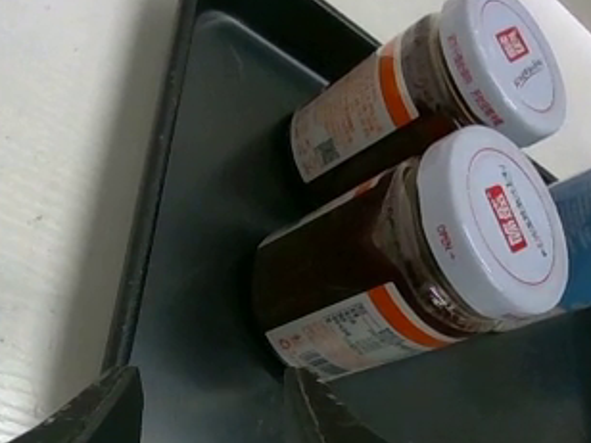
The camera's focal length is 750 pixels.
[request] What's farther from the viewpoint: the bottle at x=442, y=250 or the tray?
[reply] Given the bottle at x=442, y=250 and the tray, the farther one from the lens is the tray.
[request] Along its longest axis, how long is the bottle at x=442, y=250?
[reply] The object referred to as the bottle at x=442, y=250 is roughly 4.1 in long.
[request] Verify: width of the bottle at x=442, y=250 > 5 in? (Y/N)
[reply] N
